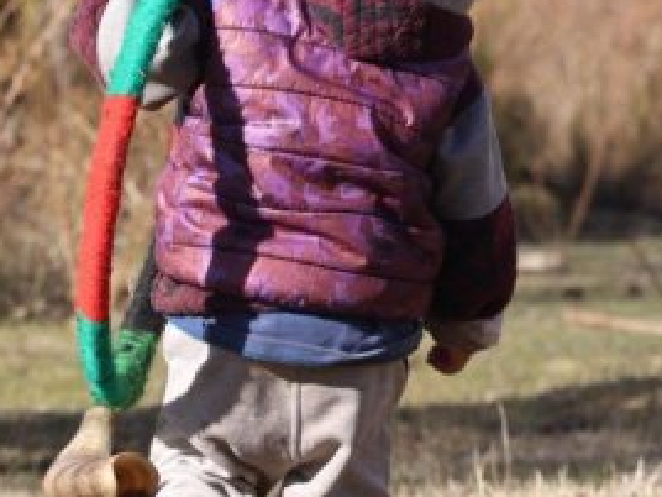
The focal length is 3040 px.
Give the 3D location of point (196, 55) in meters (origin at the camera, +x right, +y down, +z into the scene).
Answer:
(-0.21, -0.31, 4.82)

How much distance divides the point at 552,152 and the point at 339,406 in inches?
571

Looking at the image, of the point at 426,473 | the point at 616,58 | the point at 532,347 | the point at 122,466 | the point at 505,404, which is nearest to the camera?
the point at 122,466

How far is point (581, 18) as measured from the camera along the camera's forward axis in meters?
19.5

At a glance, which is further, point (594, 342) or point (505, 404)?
point (594, 342)

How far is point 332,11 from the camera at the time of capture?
4.78 meters

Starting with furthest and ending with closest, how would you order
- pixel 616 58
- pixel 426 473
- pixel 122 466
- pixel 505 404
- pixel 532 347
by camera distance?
1. pixel 616 58
2. pixel 532 347
3. pixel 505 404
4. pixel 426 473
5. pixel 122 466

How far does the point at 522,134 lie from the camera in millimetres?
19145

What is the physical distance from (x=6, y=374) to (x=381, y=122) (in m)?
7.04

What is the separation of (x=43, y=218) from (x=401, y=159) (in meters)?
8.96

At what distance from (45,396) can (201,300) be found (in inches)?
249

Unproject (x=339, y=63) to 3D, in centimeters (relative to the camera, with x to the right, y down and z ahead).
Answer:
(1, -29, 477)

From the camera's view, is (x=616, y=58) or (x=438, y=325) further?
(x=616, y=58)

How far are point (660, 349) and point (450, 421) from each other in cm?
261

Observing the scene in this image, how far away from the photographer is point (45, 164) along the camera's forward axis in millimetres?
13392

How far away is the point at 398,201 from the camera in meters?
4.80

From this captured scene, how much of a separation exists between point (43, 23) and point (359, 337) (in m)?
9.30

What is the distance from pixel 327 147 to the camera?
474 centimetres

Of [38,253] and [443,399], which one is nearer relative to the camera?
[443,399]

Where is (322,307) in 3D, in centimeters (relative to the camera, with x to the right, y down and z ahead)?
(-1, 9, 474)

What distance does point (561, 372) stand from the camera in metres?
11.8

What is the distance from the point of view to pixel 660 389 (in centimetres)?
1072

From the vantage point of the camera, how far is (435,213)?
16.2 ft
